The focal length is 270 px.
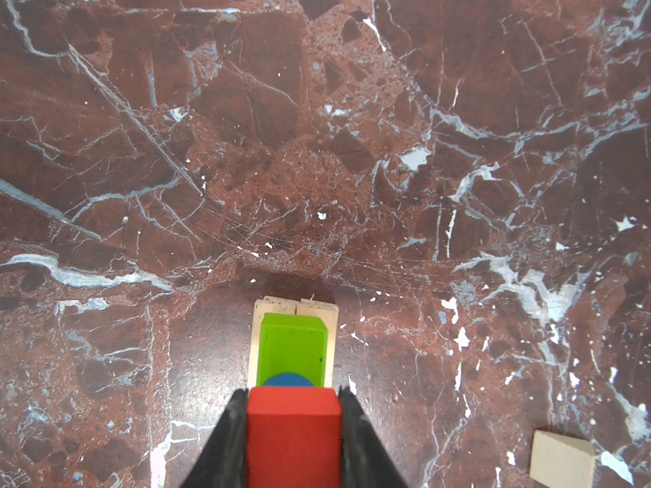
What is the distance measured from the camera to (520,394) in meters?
0.211

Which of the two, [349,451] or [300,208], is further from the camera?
[300,208]

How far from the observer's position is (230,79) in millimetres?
193

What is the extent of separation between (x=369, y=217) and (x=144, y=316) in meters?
0.171

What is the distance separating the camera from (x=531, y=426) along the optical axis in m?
0.211

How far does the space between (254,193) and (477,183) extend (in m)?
0.161

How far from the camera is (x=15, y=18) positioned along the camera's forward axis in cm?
17.2

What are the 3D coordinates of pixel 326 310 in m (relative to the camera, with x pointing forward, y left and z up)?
(0.166, 0.001, -0.037)

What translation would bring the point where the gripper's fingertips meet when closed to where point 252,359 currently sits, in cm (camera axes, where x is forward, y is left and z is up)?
(6.5, 3.0, -1.3)

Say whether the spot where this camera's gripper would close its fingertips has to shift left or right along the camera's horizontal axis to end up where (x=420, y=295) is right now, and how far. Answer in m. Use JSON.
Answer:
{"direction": "right", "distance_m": 0.079}

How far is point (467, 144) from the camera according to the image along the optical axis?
0.709ft

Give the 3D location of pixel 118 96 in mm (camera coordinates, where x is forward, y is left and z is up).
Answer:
(180, 150, 100)

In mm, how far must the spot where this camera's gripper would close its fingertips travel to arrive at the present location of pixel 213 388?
116

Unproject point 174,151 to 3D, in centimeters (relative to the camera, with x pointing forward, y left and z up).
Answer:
(18.4, 10.9, 6.2)

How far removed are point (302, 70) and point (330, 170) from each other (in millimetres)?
72

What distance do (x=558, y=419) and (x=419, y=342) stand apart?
0.109 meters

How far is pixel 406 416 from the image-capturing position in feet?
0.652

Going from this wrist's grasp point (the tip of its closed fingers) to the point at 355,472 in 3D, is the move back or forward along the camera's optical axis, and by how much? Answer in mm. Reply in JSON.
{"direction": "back", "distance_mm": 24}

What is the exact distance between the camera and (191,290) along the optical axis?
181 mm

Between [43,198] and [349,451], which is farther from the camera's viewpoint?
[43,198]

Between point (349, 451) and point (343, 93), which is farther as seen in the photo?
point (343, 93)

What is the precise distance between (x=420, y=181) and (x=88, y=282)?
245 millimetres

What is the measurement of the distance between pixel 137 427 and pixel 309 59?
0.890 ft

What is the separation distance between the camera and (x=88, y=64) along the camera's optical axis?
178 mm

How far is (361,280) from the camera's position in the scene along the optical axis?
199 mm
